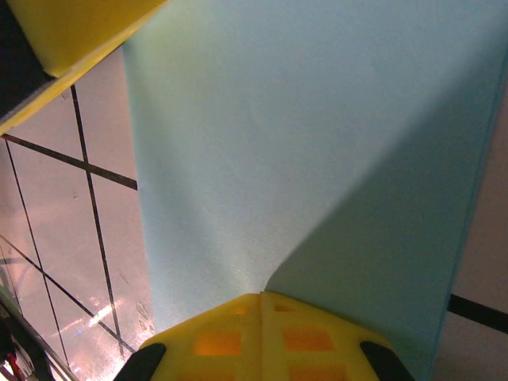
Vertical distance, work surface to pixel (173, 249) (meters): 0.000
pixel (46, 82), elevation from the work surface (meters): 0.038
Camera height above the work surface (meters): 0.062
